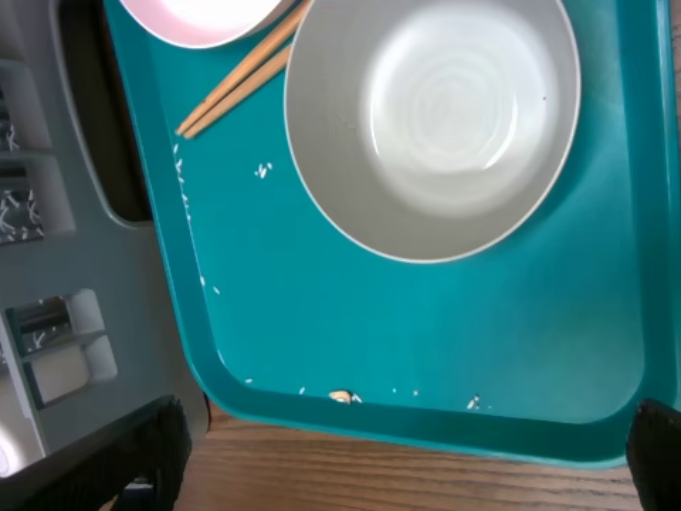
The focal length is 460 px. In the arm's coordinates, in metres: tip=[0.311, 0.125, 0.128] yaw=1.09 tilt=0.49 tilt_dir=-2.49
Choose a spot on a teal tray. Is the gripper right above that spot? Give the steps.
Teal tray: at (538, 325)
Spot straight below the gripper: (533, 271)
Error right in the image ≈ 0.004 m
Error up in the image ≈ -0.026 m
Image right, in the arm's axes = (cos(yaw), sin(yaw)) = (cos(1.09), sin(1.09)) = (0.462, 0.887)
Image up, in the arm's axes = (-sin(yaw), cos(yaw)) = (-0.887, 0.462)
Move = error right × image right + error up × image up = 0.004 × (0.462, 0.887) + (-0.026) × (-0.887, 0.462) = (0.025, -0.008) m
New position = tip + move = (0.311, 0.125) + (0.025, -0.008) = (0.336, 0.117) m
Length of the move = √(0.025² + (-0.008)²) = 0.026 m
Lined up (within 0.02 m)? 0.026 ≥ 0.02, so no
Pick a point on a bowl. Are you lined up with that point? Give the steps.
Bowl: at (433, 85)
Spot straight below the gripper: (533, 271)
Error right in the image ≈ -0.050 m
Error up in the image ≈ 0.083 m
Image right, in the arm's axes = (cos(yaw), sin(yaw)) = (cos(1.09), sin(1.09)) = (0.462, 0.887)
Image up, in the arm's axes = (-sin(yaw), cos(yaw)) = (-0.887, 0.462)
Move = error right × image right + error up × image up = -0.050 × (0.462, 0.887) + 0.083 × (-0.887, 0.462) = (-0.097, -0.006) m
New position = tip + move = (0.311, 0.125) + (-0.097, -0.006) = (0.214, 0.119) m
Length of the move = √((-0.097)² + (-0.006)²) = 0.097 m
Lined up (within 0.02 m)? 0.097 ≥ 0.02, so no
